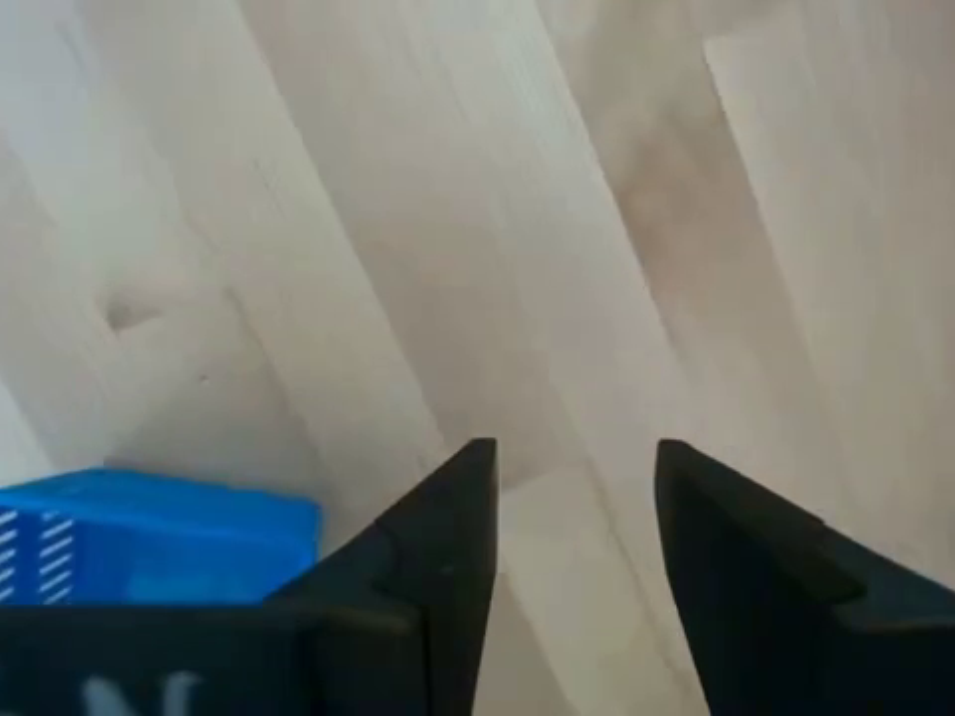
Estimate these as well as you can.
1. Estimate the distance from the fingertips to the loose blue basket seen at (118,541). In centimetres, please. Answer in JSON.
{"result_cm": 21.5}
